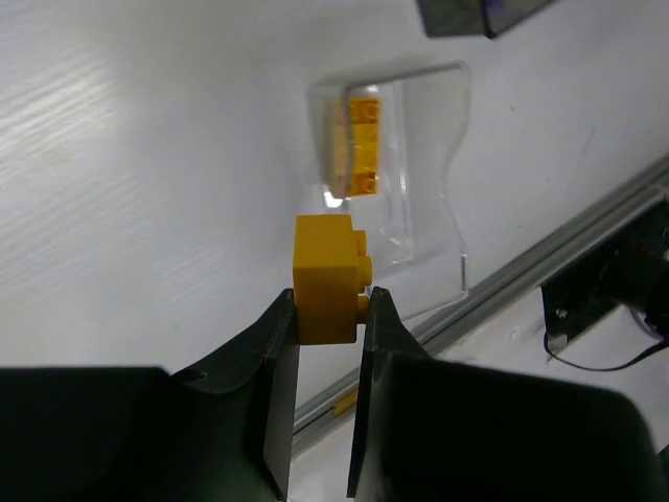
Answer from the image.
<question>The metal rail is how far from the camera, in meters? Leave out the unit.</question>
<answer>0.425</answer>
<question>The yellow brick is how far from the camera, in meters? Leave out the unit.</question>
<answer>0.124</answer>
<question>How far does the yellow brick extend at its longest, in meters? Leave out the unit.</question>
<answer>0.044</answer>
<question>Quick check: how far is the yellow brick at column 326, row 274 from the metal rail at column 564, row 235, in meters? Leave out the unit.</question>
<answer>0.387</answer>
